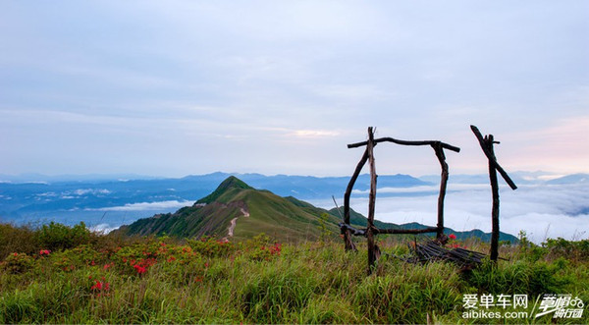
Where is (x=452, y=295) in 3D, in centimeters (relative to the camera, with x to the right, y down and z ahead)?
(255, 215, 599)

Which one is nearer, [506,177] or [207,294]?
[207,294]

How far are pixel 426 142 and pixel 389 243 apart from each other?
141 inches

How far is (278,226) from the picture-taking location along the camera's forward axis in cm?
4528

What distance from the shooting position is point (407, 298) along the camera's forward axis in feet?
19.2

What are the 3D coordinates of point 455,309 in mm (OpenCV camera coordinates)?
(2448, 2246, 5633)

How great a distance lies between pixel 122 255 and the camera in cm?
772

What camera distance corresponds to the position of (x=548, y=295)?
629 cm

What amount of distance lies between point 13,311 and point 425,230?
7.69 meters

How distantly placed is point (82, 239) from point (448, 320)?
9701mm

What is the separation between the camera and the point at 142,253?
26.2 ft

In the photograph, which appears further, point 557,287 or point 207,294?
point 557,287

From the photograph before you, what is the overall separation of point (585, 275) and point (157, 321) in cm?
874

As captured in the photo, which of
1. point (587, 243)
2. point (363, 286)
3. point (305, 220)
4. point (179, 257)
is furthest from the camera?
point (305, 220)

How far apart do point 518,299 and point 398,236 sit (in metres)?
5.22

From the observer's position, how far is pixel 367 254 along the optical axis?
301 inches

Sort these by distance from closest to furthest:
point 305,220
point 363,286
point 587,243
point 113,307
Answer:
point 113,307, point 363,286, point 587,243, point 305,220

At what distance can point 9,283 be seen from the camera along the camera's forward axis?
268 inches

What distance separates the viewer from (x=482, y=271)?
22.8 feet

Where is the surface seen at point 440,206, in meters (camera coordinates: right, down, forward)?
(3.36, 1.02, 8.50)

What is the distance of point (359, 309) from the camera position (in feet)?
18.4

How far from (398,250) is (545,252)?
3845 millimetres

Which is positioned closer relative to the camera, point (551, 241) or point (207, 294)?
point (207, 294)
